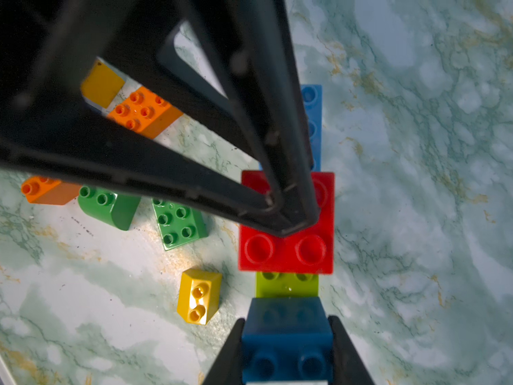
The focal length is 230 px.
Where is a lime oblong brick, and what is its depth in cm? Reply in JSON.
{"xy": [275, 285], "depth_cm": 10.7}
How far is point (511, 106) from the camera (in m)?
0.211
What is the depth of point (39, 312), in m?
0.209
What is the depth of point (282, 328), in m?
0.083
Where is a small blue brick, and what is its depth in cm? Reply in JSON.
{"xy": [286, 333], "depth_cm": 8.1}
